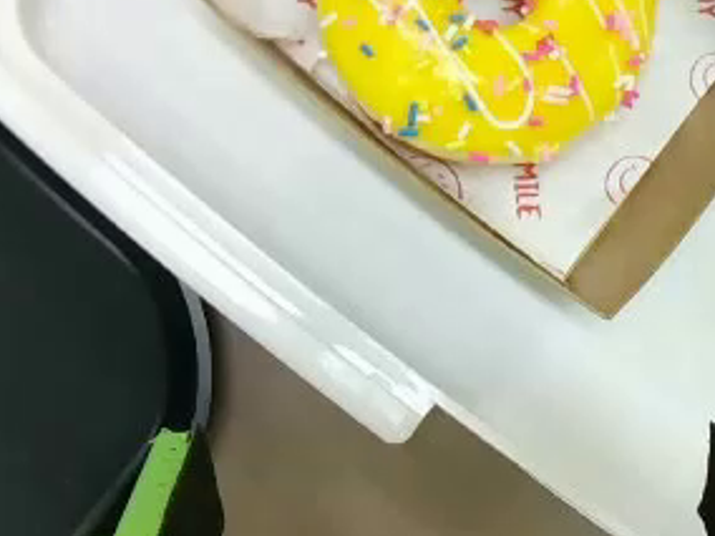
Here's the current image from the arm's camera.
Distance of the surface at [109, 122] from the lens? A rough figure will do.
~9 inches
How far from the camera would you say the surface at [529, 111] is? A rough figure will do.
~9 inches
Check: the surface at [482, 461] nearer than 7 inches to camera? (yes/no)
No
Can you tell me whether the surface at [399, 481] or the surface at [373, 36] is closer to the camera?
The surface at [373, 36]
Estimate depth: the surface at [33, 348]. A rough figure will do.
~10 inches
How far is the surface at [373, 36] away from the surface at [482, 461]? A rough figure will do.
~5 inches
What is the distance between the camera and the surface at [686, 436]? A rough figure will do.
~10 inches
